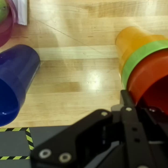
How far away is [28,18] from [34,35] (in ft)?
0.105

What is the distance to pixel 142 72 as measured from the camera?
15.3cm

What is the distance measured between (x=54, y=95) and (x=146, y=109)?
0.290 metres

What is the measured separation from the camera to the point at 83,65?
1.171ft

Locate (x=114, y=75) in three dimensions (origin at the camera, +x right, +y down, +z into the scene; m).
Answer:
(0.067, -0.019, 0.362)

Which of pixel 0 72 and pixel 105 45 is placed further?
pixel 105 45

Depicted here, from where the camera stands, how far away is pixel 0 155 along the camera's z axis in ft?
5.973

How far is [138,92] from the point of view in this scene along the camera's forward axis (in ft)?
0.476

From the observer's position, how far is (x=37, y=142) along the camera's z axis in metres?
1.719

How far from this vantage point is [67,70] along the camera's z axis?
0.363m

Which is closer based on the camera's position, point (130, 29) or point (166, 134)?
point (166, 134)

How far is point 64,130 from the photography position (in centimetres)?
10.5

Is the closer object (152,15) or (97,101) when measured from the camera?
(152,15)

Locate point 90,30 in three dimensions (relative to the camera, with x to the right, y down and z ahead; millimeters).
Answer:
(13, -101, 324)

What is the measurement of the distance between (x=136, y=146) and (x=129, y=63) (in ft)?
0.383

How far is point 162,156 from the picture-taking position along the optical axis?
0.083m

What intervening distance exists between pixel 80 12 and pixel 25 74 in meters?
0.147
